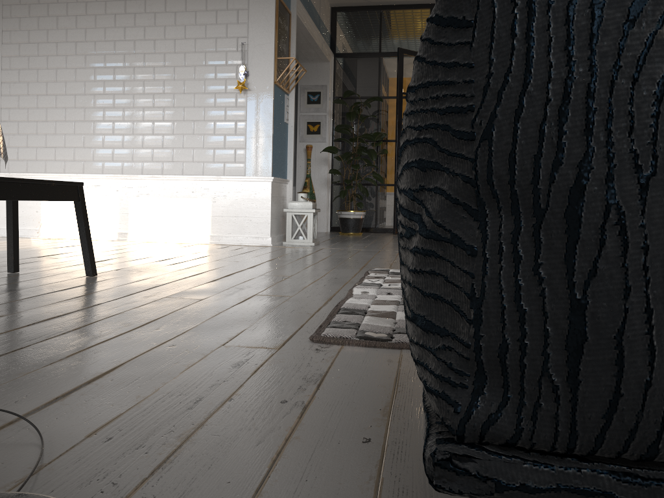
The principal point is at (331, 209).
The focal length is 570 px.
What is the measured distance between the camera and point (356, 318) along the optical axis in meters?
1.82

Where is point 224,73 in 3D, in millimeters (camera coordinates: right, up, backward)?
(-931, 1181, -4977)

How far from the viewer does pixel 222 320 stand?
1841 millimetres

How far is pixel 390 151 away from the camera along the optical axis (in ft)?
24.8

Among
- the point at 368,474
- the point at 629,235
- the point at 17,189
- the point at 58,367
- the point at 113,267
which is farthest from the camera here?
the point at 113,267

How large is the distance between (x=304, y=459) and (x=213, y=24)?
185 inches

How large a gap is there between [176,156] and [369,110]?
3.26m

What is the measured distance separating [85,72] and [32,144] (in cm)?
84

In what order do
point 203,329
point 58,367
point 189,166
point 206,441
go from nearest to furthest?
point 206,441
point 58,367
point 203,329
point 189,166

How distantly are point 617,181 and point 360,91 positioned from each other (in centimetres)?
741

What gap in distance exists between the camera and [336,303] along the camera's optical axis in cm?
219

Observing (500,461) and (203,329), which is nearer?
(500,461)

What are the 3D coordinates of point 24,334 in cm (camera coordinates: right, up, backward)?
(-86, -35, -160)

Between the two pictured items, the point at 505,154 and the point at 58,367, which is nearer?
the point at 505,154

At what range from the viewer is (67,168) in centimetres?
523

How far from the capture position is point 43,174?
17.3 ft

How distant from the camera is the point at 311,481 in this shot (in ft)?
2.60

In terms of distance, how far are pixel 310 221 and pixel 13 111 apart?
2948 millimetres

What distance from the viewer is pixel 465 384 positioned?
0.42 m

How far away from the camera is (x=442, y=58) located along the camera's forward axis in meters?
0.45

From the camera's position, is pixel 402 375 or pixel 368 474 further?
pixel 402 375

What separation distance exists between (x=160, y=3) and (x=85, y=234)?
3044mm

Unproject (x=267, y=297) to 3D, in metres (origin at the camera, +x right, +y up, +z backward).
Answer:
(-0.26, -0.35, -2.29)
